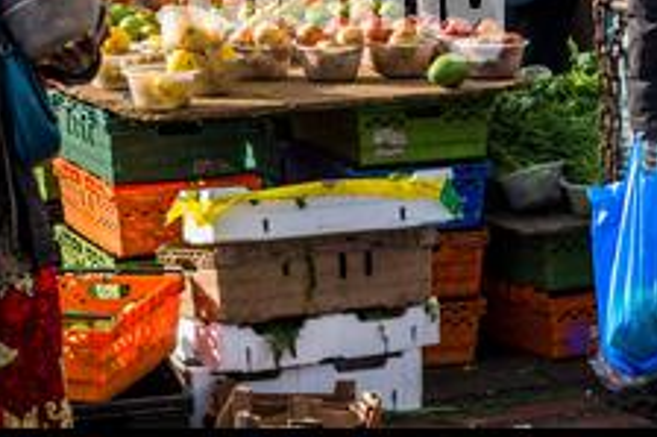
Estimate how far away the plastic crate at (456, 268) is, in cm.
725.4
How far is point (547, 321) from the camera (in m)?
7.168
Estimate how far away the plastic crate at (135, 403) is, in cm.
594.5
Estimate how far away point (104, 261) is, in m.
7.711
